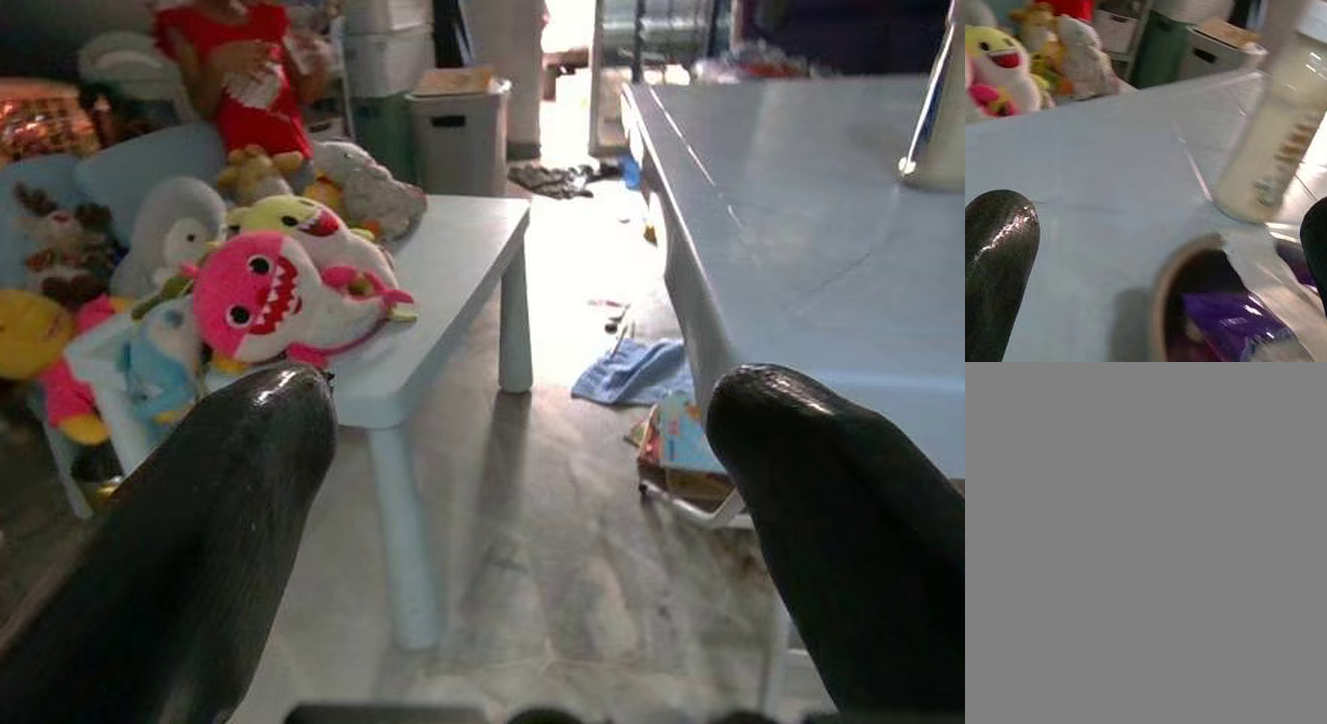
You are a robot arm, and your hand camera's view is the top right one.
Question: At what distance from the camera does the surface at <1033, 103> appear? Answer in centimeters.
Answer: 84.6

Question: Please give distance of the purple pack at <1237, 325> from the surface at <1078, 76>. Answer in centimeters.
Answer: 96.3

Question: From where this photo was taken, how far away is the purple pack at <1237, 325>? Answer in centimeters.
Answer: 16.4

